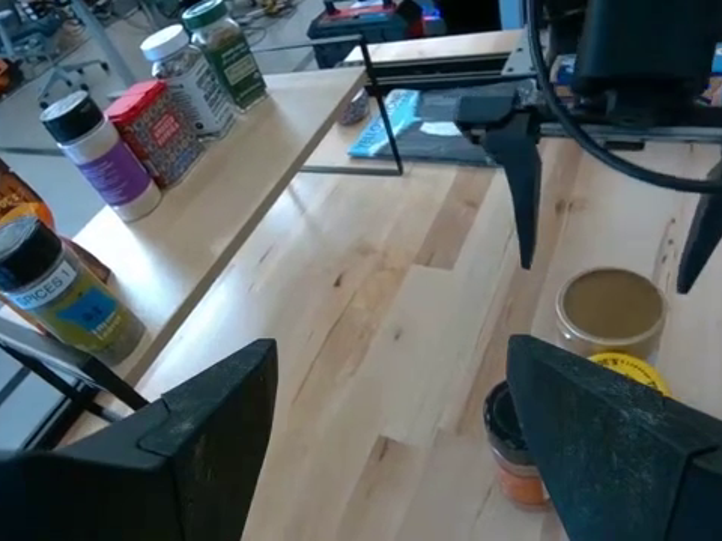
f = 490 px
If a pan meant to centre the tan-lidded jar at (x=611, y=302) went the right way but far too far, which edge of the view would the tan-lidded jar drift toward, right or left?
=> left
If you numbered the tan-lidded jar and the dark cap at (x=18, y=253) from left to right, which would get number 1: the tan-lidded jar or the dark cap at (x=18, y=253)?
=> the dark cap
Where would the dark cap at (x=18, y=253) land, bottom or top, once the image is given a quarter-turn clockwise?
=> top
